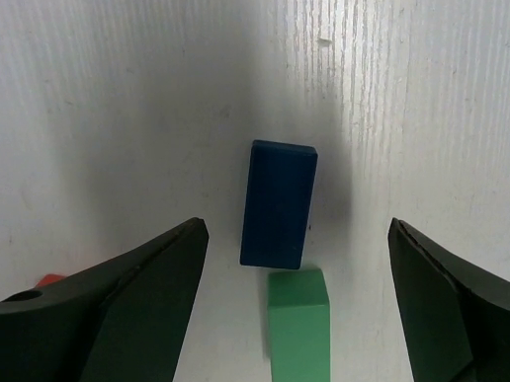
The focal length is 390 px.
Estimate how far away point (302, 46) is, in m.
0.170
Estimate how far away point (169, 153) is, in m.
0.179
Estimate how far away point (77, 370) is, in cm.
7.0
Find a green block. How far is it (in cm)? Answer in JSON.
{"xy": [298, 310], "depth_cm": 18.0}
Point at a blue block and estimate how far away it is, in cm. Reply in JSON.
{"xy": [281, 177], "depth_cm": 17.5}
